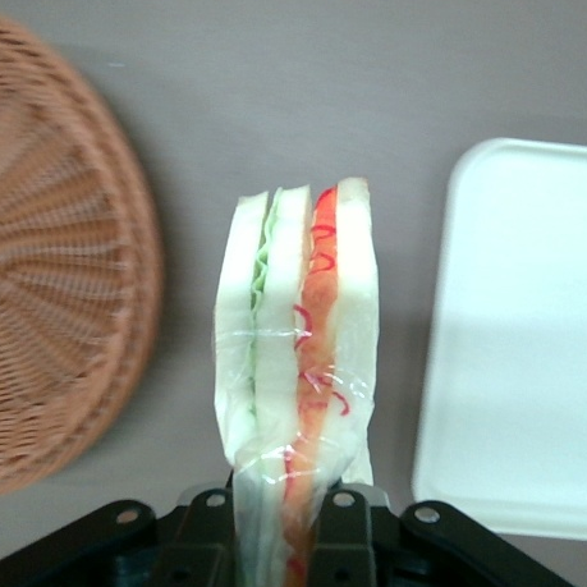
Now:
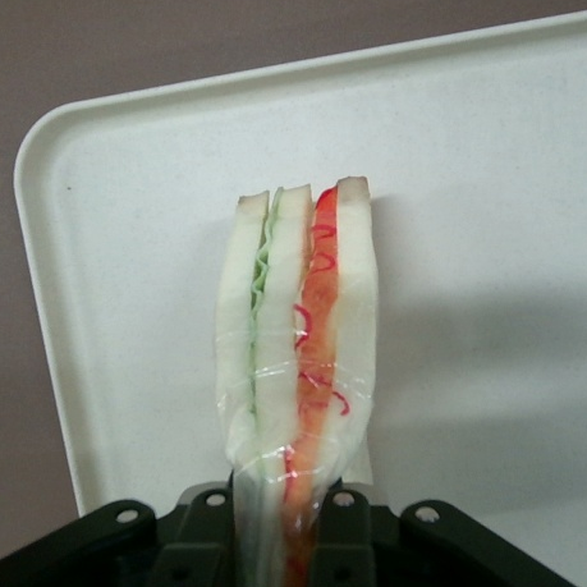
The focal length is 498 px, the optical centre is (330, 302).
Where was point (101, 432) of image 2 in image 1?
[446, 357]
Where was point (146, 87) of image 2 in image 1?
[553, 137]
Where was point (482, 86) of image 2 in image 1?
out of view
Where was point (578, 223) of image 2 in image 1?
out of view
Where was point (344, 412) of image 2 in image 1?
moved
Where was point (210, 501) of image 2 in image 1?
on the gripper
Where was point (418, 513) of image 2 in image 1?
on the gripper
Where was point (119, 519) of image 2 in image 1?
on the gripper
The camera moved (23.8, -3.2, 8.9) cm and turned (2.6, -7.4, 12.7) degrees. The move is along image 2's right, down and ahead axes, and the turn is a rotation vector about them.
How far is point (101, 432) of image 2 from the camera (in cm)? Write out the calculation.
Match in image 1: (446, 357)
Lens distortion: small
Corrected for the turn = (446, 357) rotated by (-2.6, 7.4, -12.7) degrees = (529, 347)
Parallax in x = 529 - 101 = 428 px
Pixels from centre = 529 - 330 = 199 px
Depth = (focal length * move right - pixels from centre * move ahead) / parallax = (498 * 23.8 - 199 * 8.9) / 428 = (11852.4 - 1771.1) / 428 = 10081.3 / 428 = 23.6 cm
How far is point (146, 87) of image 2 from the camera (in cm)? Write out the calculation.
Match in image 1: (553, 137)
Lens distortion: small
Corrected for the turn = (553, 137) rotated by (-2.6, 7.4, -12.7) degrees = (588, 98)
Parallax in x = 588 - 146 = 442 px
Pixels from centre = 588 - 330 = 258 px
Depth = (focal length * move right - pixels from centre * move ahead) / parallax = (498 * 23.8 - 258 * 8.9) / 442 = (11852.4 - 2296.2) / 442 = 9556.2 / 442 = 21.6 cm
